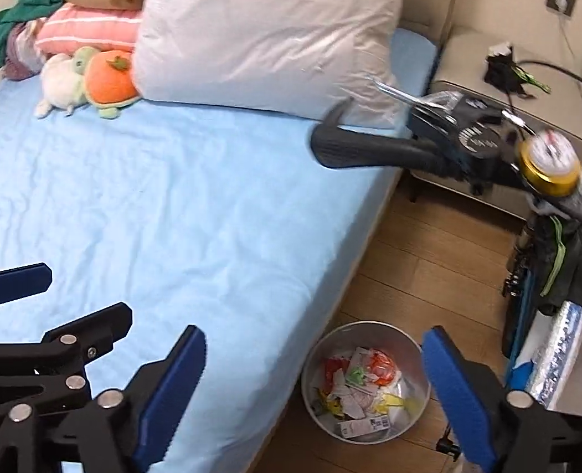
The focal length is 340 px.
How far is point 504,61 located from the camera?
0.589 meters

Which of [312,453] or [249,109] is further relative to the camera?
[312,453]

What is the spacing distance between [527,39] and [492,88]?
1.218 ft

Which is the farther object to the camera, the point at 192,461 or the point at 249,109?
the point at 249,109

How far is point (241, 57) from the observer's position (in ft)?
1.622

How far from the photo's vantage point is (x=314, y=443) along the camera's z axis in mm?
727

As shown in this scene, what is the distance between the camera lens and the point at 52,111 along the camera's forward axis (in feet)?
2.383

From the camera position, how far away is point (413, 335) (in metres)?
0.845

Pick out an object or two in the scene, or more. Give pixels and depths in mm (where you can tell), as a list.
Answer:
- bin (417, 356)
- scraps (364, 395): 739 mm
- nightstand (469, 52): 729 mm
- bicycle (564, 329): 273 mm

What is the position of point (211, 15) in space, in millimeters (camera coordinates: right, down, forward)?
(-135, -358, 458)

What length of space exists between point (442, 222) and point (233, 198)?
0.762 meters

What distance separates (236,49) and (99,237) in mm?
372

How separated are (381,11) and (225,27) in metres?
0.252

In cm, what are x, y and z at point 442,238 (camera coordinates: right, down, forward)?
(46.7, 0.6, 98.0)

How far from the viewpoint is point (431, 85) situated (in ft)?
2.256

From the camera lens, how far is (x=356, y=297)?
3.010 feet

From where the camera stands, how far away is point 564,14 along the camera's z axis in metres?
0.577

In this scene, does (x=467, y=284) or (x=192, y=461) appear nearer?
(x=192, y=461)
